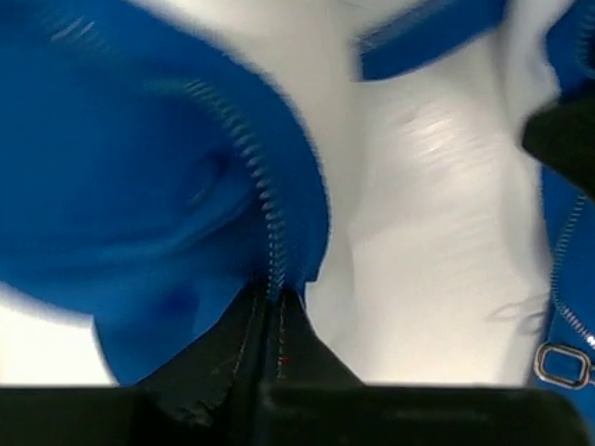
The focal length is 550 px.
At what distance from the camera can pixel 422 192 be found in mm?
214

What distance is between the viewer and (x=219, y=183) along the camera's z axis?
7.21 inches

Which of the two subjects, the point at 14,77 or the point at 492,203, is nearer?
the point at 14,77

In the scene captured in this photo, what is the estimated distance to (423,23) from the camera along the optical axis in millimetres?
185

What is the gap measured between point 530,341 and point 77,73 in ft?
0.78

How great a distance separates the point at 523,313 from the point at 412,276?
68 mm

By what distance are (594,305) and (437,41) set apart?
148 millimetres

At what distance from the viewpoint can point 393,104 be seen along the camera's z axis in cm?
19.9

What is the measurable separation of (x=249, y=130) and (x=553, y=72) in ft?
0.35

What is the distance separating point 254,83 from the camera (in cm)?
18.3

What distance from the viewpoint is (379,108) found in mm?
199

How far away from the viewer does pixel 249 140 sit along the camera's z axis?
18.0 centimetres

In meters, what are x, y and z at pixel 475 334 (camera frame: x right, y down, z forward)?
(0.087, 0.054, 0.265)

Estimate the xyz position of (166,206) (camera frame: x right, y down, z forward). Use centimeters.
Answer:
(-4.6, -0.6, 19.0)

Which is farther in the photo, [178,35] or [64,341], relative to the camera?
[64,341]

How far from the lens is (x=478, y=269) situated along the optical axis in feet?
0.79

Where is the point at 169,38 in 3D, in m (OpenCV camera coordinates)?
(-0.041, -0.059, 0.173)

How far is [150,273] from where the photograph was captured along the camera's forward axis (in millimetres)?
195

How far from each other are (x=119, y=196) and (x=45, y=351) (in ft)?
0.28
